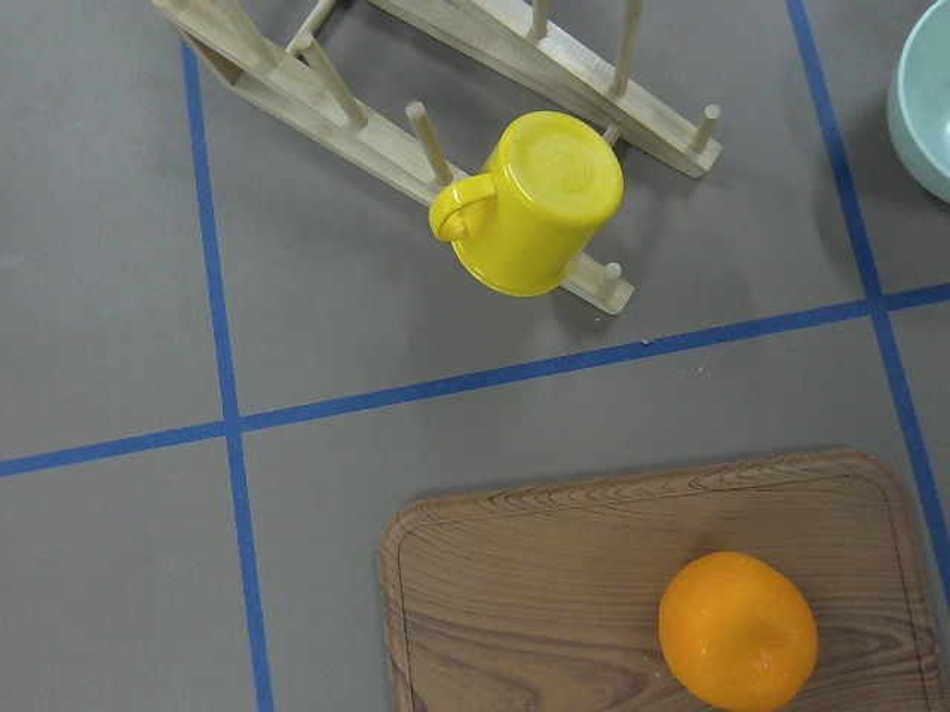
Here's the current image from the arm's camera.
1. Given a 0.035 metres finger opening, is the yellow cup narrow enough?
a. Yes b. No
b
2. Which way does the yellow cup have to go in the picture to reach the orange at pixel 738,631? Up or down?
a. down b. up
a
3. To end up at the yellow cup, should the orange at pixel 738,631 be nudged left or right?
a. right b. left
b
